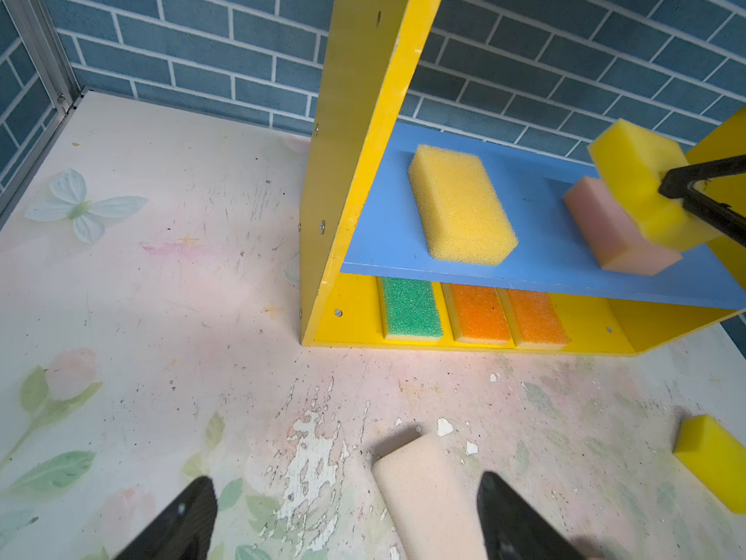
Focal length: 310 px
Would choosing the pink sponge at (624, 251) be an error if the request was for whichever of the pink sponge at (624, 251) and the small yellow sponge at (468, 230) is further right in the image?
Answer: No.
If the hand sits mid-frame, which side of it, left or right, has more room to spare because of the pink sponge at (624, 251)?
Answer: Left.
Which wording, farther from or closer to, turns 'the green sponge at (409, 311) is ___ the lens than the small yellow sponge at (468, 230)' into an incorrect statement?
Answer: Closer to.
Does reaching the small yellow sponge at (468, 230) with the camera take a longer move than reaching the orange sponge at (472, 302)?
Answer: No.
